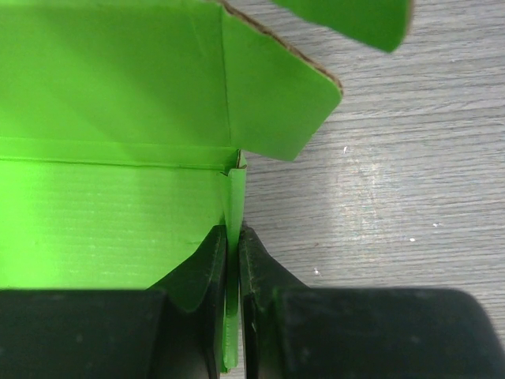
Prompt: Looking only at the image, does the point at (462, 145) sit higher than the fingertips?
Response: Yes.

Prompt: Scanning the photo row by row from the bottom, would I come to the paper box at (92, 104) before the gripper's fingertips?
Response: No.

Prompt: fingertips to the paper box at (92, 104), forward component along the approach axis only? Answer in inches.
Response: Approximately 0.2 inches.

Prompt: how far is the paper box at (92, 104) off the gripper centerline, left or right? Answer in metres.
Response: That's 0.041 metres to the left.

